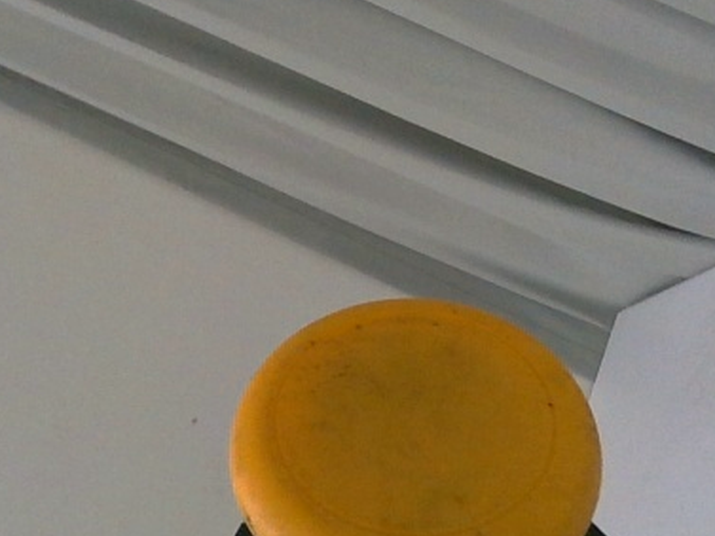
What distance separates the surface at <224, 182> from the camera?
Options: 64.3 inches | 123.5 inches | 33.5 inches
33.5 inches
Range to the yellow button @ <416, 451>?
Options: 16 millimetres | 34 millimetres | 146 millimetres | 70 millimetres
70 millimetres
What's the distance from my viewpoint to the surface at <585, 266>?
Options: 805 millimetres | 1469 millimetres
805 millimetres
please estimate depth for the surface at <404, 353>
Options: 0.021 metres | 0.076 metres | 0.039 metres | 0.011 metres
0.076 metres
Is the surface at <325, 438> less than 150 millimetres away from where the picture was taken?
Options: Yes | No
Yes
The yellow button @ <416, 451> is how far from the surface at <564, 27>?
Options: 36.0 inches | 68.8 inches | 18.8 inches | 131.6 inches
18.8 inches
